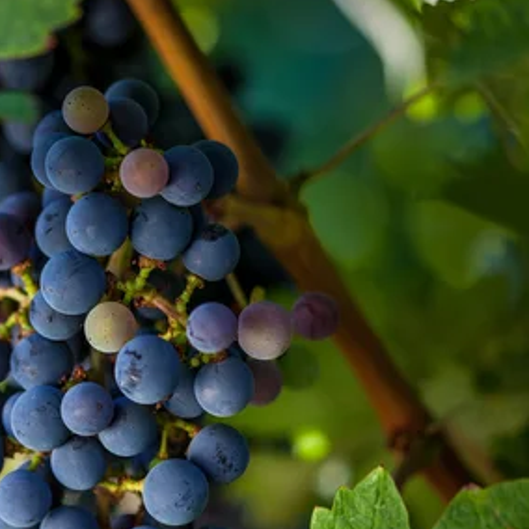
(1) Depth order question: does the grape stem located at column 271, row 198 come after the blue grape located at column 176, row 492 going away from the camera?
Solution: Yes.
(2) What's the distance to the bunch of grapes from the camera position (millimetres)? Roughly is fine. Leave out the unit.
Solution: 330
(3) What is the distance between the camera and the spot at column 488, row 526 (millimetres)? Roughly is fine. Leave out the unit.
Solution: 313
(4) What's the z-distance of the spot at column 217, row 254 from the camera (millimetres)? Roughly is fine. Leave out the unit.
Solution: 333
